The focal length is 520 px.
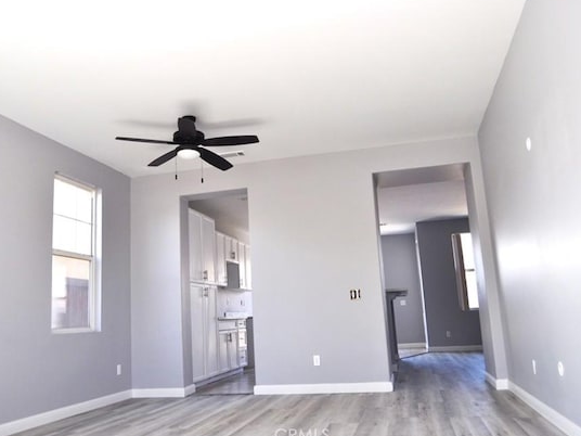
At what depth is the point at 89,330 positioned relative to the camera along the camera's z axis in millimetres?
5328

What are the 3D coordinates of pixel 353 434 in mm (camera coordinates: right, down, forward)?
(424, 1451, 3529)

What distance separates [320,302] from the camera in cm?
568

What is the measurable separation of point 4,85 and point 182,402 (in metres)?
3.43

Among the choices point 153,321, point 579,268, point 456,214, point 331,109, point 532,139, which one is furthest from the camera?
point 456,214

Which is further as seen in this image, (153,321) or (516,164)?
(153,321)

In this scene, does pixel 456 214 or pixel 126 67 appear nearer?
pixel 126 67

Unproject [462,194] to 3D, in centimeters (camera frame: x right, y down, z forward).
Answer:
(280, -38, 863)

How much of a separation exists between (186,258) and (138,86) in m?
2.73

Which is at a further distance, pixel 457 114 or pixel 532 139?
pixel 457 114

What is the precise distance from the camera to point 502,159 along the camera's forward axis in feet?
14.3

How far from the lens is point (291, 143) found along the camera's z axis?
5561 millimetres

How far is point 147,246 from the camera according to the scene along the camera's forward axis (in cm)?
619

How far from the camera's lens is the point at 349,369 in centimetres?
548

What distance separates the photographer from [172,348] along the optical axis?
232 inches

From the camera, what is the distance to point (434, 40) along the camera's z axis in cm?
363

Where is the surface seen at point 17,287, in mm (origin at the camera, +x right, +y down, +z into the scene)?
(-2318, 594, 4354)

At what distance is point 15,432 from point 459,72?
4.53 m

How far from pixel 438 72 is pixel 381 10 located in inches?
42.6

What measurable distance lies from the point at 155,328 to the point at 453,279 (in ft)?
22.0

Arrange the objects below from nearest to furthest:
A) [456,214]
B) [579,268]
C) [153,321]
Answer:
[579,268], [153,321], [456,214]

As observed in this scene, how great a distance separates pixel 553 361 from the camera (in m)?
3.40

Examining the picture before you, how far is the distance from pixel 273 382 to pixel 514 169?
129 inches
